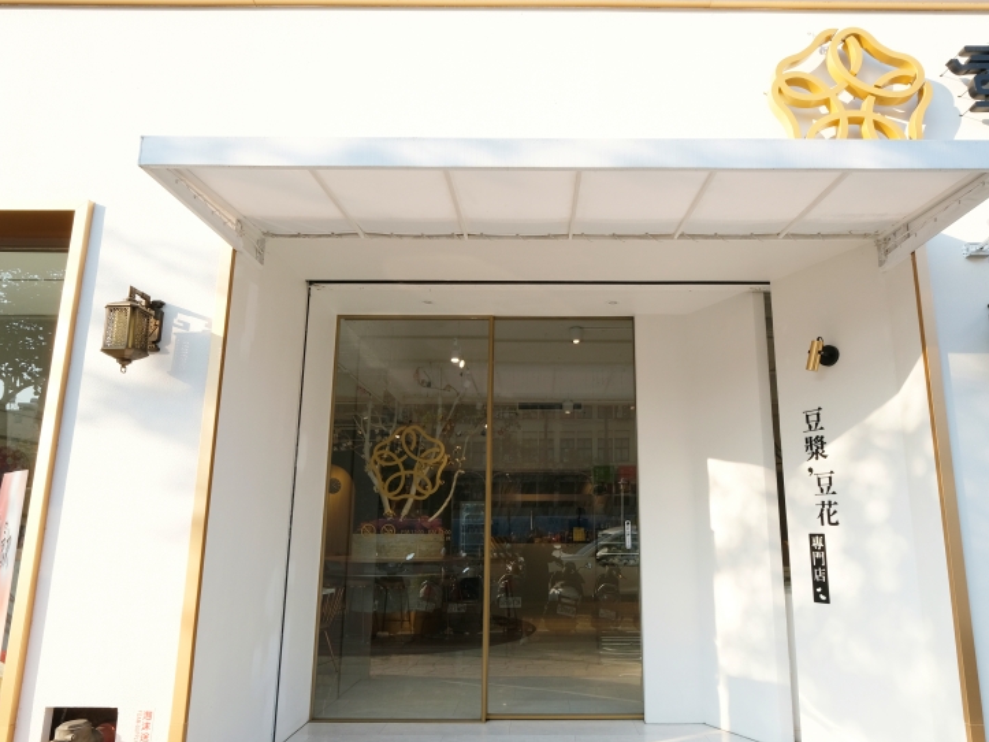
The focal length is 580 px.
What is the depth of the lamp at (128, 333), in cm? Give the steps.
Edge pixels: (131, 285), (130, 363)
Physical size ≈ 35.6 cm
Size in pixels = √((131 − 130)² + (363 − 285)²) = 78 px
Depth = focal length × physical size / size in pixels = 580 × 35.6 / 78 = 264.7 cm
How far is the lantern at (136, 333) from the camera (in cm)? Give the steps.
Edge pixels: (131, 285), (130, 363)
Physical size ≈ 35.6 cm
Size in pixels = √((131 − 130)² + (363 − 285)²) = 78 px
Depth = focal length × physical size / size in pixels = 580 × 35.6 / 78 = 264.7 cm
